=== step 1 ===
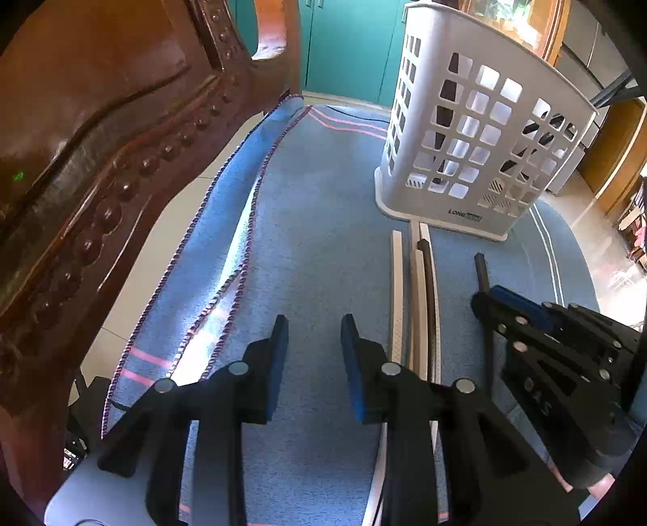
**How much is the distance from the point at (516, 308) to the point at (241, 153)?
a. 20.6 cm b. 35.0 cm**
a

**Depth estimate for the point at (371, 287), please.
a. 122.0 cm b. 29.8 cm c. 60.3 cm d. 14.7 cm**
d

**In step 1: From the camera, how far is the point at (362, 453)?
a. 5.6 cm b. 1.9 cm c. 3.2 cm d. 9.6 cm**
d

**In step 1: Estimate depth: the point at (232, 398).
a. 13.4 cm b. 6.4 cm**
b

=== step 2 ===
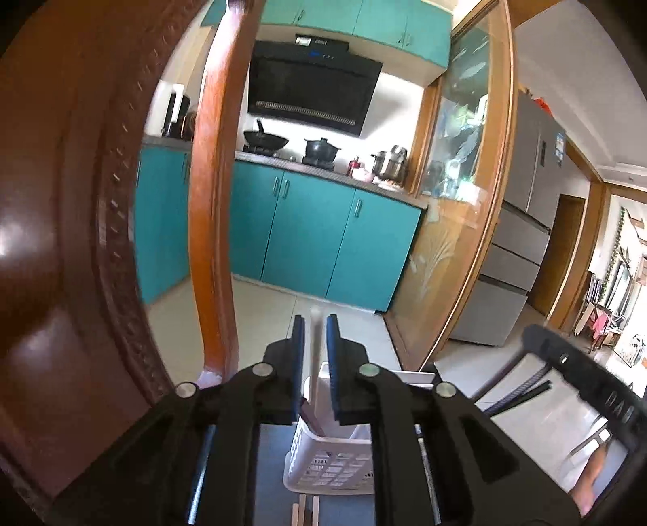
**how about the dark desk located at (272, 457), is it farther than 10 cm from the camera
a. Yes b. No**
a

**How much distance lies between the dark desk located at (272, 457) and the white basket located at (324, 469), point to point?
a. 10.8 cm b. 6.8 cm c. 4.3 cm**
a

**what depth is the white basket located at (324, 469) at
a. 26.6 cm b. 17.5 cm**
b

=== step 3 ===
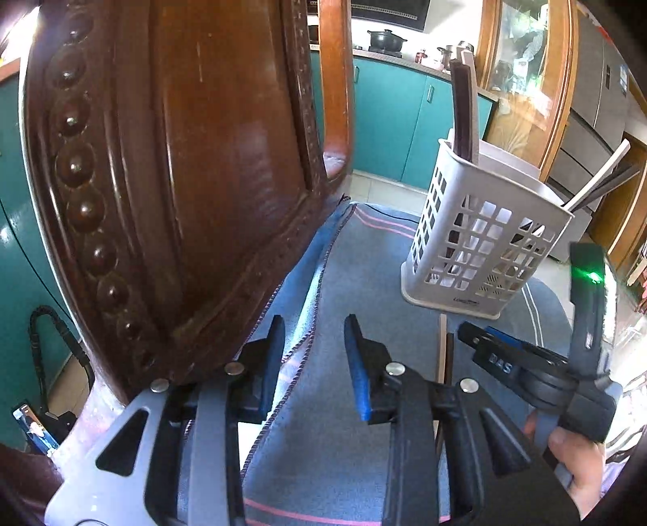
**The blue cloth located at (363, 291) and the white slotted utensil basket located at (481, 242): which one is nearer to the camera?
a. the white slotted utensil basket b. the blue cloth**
a

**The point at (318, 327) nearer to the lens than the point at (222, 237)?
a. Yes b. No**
b

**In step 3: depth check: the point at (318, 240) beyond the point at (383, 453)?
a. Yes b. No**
a

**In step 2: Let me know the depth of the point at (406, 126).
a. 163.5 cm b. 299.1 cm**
a

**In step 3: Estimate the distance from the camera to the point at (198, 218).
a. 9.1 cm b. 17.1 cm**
a

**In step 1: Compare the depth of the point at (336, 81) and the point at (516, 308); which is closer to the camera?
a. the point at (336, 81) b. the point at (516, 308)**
b

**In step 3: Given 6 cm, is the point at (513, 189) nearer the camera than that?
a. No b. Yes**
a

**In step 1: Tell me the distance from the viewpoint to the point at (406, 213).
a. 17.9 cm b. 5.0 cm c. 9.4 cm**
a

